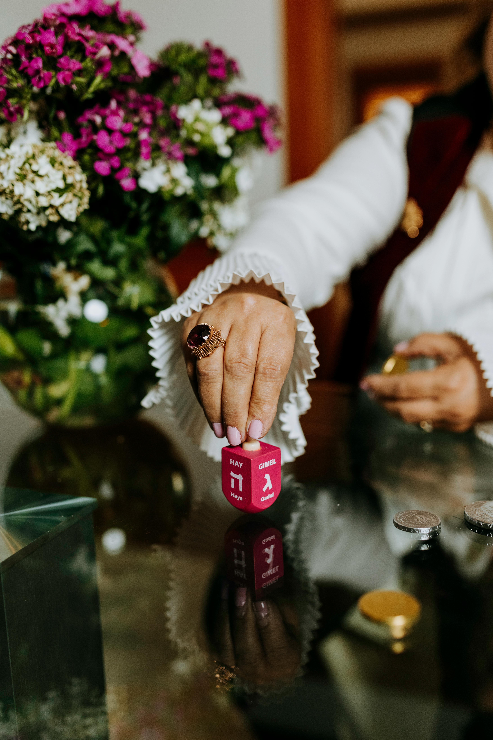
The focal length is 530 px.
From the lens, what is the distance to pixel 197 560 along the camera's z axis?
1.22 feet

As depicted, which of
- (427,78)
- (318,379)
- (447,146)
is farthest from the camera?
(427,78)

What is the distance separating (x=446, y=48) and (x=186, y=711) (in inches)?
164

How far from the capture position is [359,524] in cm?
42

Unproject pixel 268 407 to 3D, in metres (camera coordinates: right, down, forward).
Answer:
(0.02, 0.03, 0.37)

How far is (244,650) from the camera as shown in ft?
0.94

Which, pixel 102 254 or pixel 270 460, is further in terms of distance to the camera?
pixel 102 254

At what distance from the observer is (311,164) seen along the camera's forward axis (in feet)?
4.76

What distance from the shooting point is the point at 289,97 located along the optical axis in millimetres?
1386

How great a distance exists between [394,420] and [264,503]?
33 cm

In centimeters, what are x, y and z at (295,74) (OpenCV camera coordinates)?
(13, -76, 136)

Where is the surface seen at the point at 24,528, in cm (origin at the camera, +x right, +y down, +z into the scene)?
(-15, 11, 36)

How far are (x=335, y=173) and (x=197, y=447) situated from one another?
1.69 ft

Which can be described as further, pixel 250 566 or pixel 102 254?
pixel 102 254

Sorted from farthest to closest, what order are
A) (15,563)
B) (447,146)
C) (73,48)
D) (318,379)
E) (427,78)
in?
(427,78) > (318,379) > (447,146) > (73,48) > (15,563)

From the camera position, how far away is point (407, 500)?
1.50 feet

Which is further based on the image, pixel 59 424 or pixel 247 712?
pixel 59 424

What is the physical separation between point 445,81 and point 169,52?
0.71m

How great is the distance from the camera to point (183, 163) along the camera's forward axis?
0.55m

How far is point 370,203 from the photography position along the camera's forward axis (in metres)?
0.83

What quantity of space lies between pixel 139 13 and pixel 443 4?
298 centimetres

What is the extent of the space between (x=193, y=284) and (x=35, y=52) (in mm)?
221

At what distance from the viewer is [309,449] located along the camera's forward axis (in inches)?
22.8
